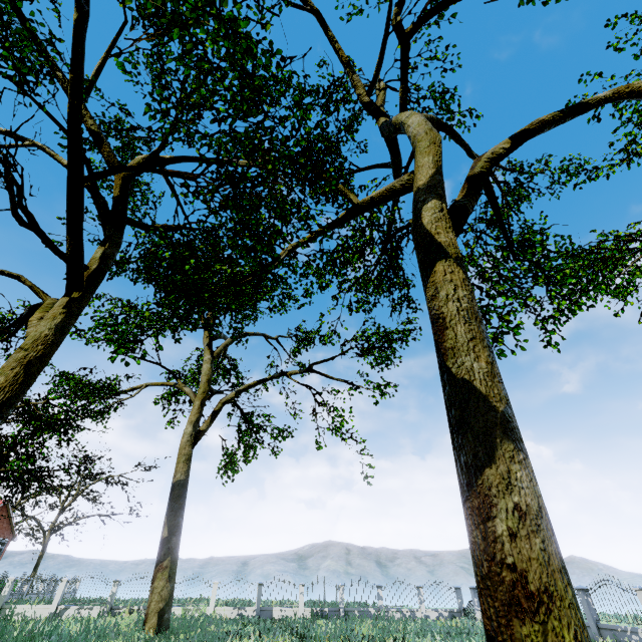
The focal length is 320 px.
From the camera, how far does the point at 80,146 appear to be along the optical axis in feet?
25.6

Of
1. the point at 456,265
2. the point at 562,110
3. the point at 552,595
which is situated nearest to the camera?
the point at 552,595

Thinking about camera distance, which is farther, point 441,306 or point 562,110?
point 562,110

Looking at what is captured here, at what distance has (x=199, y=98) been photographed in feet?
33.9

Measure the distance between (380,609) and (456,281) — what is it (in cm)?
2862

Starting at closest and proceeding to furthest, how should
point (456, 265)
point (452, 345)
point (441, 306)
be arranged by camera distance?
1. point (452, 345)
2. point (441, 306)
3. point (456, 265)

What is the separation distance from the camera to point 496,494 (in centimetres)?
338

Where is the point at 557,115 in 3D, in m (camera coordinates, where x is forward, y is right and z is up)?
(7.58, 5.58, 4.84)

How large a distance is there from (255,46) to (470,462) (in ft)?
24.7

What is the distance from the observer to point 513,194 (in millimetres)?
19625

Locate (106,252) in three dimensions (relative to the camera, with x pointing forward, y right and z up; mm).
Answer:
(9523, -6354, 2039)

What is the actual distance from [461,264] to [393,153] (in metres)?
10.3

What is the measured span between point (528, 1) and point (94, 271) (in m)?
15.4

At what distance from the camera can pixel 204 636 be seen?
14398 millimetres

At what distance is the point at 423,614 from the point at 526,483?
2905 centimetres

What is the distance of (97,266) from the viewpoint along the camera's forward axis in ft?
30.0

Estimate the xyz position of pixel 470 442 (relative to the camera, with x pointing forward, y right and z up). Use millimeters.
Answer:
(3770, 1761, -1431)

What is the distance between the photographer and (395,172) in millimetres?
14094

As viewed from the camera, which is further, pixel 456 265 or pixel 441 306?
pixel 456 265

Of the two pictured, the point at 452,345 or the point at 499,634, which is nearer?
the point at 499,634

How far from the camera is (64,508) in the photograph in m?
39.5

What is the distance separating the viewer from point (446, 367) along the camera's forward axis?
4.42m

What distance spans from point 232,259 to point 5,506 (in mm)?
48452
